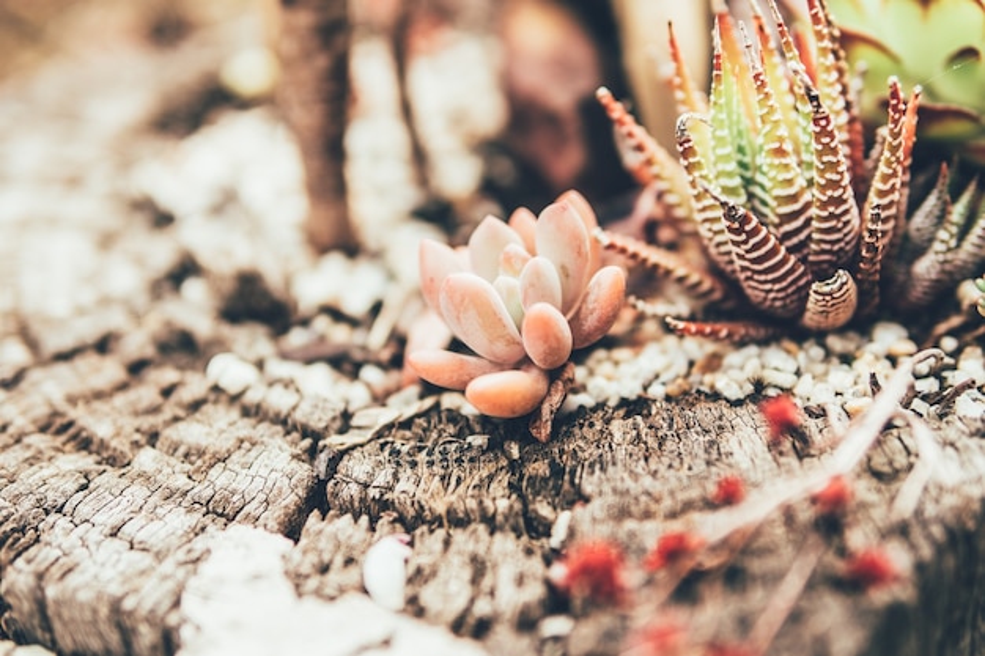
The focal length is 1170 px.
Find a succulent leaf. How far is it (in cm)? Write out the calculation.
Pixel: (565, 249)
Edge pixels: (556, 203), (573, 305)
Apparent size = √((573 - 556)² + (305 - 203)²) = 103 px
Physical size ≈ 2.4 cm
Depth = focal length × physical size / apparent size = 1170 × 2.4 / 103 = 27.3 cm
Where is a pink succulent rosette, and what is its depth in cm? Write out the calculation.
Pixel: (518, 304)
Edge pixels: (447, 387), (593, 213)
Apparent size = √((593 - 447)² + (387 - 213)²) = 227 px
Physical size ≈ 5.1 cm
Depth = focal length × physical size / apparent size = 1170 × 5.1 / 227 = 26.3 cm
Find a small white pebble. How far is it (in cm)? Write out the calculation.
Pixel: (387, 570)
Edge pixels: (383, 606), (392, 535)
Apparent size = √((392 - 383)² + (606 - 535)²) = 72 px
Physical size ≈ 1.4 cm
Depth = focal length × physical size / apparent size = 1170 × 1.4 / 72 = 22.8 cm
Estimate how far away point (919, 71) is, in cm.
27.4
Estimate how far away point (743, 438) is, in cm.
24.6
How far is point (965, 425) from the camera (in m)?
0.240
